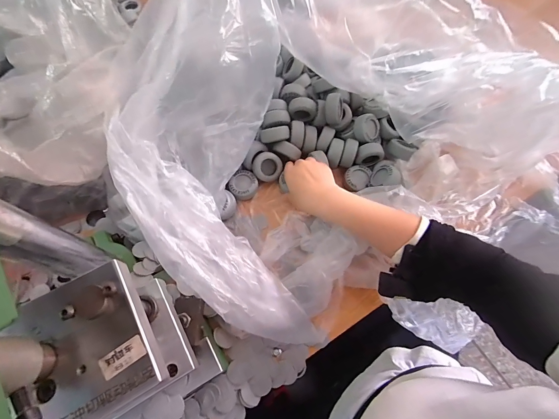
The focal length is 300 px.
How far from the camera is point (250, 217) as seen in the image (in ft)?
1.645

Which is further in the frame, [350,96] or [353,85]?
[350,96]

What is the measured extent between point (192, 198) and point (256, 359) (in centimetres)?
24.4

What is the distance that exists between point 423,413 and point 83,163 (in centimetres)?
47.3

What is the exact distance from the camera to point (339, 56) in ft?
1.428

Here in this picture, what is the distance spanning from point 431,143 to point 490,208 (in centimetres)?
15.0

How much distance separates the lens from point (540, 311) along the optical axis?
0.322 meters

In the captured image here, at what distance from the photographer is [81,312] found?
0.216 m

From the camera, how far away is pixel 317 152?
507 mm

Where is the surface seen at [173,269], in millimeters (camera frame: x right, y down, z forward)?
(-129, 72, 358)

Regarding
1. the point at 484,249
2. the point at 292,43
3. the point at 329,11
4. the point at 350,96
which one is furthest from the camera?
the point at 350,96

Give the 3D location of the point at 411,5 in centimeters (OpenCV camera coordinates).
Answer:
(18.1, -28.2, 40.7)

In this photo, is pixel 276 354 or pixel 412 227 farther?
pixel 276 354

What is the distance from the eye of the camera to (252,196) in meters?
0.508

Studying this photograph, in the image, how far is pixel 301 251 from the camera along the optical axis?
0.470m

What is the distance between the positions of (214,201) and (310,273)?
0.544ft

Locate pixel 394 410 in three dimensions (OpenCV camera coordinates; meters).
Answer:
(0.099, 0.172, 0.252)

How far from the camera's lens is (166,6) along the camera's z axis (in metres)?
0.371

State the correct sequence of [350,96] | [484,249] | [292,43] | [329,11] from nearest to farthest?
1. [484,249]
2. [329,11]
3. [292,43]
4. [350,96]

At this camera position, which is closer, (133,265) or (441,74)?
(133,265)

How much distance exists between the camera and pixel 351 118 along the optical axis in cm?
54.1

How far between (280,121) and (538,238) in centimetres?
45.8

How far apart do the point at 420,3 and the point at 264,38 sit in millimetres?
228
